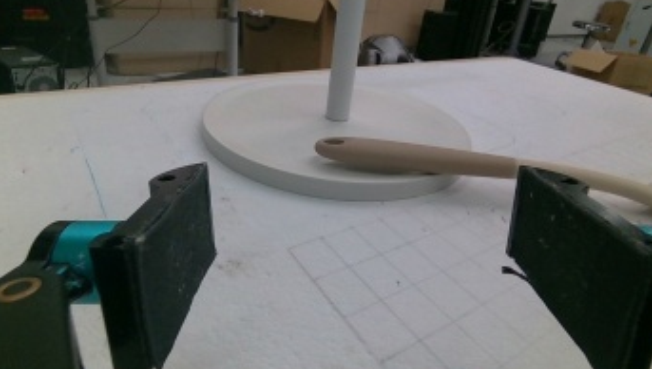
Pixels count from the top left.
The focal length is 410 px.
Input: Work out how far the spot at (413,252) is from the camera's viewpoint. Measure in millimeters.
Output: 213 mm.
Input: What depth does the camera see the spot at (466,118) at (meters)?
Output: 0.396 m.
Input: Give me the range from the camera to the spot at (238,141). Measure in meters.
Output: 0.279 m.
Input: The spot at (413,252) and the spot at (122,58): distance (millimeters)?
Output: 2545 mm.
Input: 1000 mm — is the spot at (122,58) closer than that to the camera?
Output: No.
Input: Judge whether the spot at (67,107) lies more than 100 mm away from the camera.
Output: Yes.
